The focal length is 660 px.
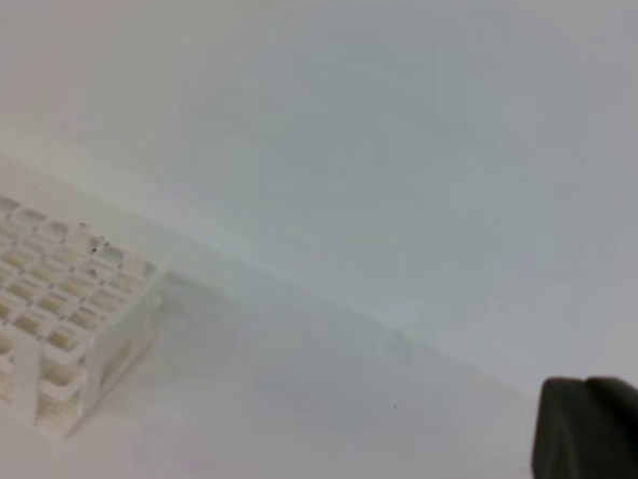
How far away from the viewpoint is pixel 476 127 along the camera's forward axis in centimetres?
38.6

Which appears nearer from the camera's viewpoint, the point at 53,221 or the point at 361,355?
the point at 53,221

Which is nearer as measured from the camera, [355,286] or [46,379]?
[46,379]

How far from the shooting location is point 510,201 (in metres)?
0.403

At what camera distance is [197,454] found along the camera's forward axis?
35.2 centimetres

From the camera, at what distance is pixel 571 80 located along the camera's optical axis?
35.8 cm

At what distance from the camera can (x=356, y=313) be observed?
1.572 feet

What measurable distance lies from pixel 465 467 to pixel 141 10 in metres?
0.343

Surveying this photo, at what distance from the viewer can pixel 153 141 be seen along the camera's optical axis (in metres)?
0.460

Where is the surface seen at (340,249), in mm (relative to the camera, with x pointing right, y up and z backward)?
(15, -7, -457)

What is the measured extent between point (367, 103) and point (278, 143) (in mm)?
67

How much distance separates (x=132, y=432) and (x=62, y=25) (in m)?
0.266

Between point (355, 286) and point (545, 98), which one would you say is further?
point (355, 286)

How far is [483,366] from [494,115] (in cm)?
18.6

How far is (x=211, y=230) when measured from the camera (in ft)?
1.580

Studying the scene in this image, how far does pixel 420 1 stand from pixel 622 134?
0.132m

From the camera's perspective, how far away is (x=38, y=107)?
0.477 metres

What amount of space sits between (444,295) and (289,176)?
0.437ft

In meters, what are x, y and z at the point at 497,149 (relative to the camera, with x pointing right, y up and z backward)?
(0.105, 0.053, -0.389)

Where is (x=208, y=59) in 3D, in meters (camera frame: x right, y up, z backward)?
(-0.069, 0.112, -0.414)

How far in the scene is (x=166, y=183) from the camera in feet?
1.555
